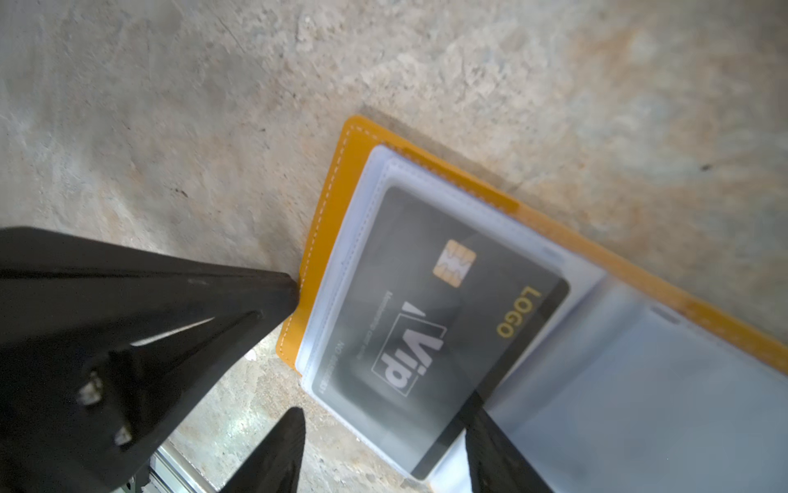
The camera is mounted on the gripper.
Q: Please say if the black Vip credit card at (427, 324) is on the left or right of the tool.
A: right
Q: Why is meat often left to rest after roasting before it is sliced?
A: Resting helps the meat hold on to its juices, so it stays moist when it is cut.
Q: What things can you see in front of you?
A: I can see a dark card in a clear sleeve, an orange-yellow stitched holder, and black gripper parts on a mottled surface.
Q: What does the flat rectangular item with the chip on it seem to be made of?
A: Plastic
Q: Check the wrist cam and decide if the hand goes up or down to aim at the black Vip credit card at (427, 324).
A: up
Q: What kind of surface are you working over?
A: A mottled grey and tan stone-like surface
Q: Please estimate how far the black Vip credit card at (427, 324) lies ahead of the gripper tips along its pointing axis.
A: approximately 8 millimetres
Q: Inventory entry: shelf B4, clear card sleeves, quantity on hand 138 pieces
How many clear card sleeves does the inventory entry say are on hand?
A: The entry says there are 138 pieces on hand.
